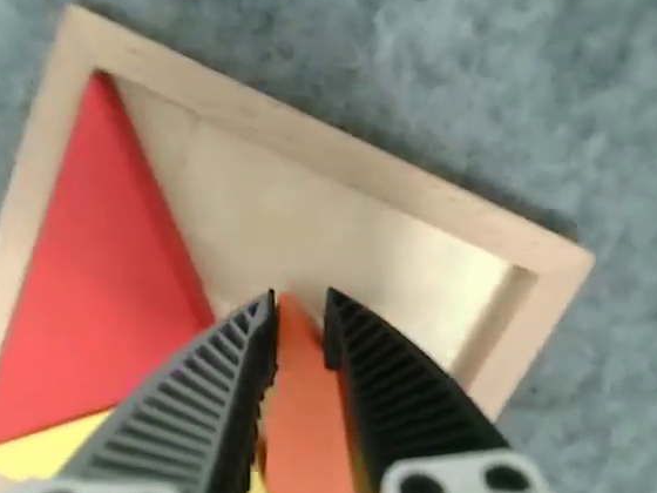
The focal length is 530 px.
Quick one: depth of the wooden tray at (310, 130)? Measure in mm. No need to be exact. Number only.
105
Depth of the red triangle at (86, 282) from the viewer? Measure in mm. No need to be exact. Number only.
116
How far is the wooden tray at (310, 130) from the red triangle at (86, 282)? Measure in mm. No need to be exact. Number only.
59
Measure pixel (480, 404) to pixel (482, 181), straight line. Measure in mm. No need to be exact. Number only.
50
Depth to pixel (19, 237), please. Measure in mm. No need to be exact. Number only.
114
